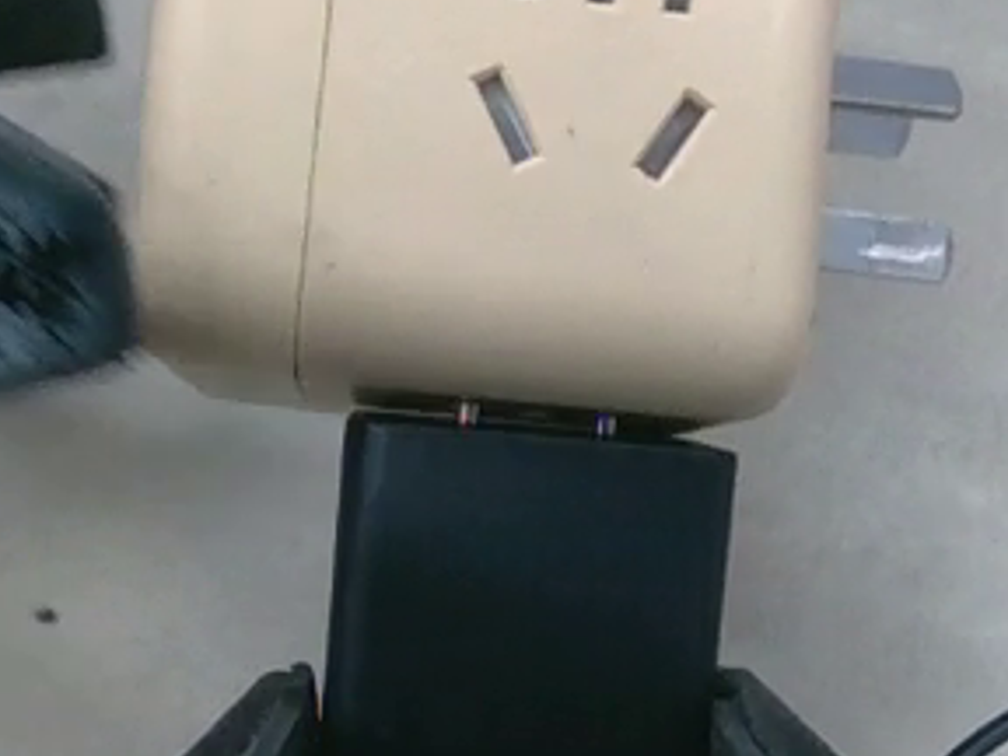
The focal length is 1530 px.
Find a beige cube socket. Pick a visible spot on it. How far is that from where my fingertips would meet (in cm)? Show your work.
Where the fingertips would meet: pixel (513, 704), depth ~ 14.8 cm
Beige cube socket: pixel (488, 78), depth ~ 12.2 cm
Forward = object depth - fingertip depth = 12.2 - 14.8 = -2.6 cm
Right of the fingertips ~ -0.2 cm
Down from the fingertips ~ -5.5 cm
Distance = sqrt(forward**2 + right**2 + down**2) = sqrt((-2.6)**2 + (-0.2)**2 + (-5.5)**2) = 6.1 cm
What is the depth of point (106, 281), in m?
0.10
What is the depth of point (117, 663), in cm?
21.5
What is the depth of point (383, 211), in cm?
12.0
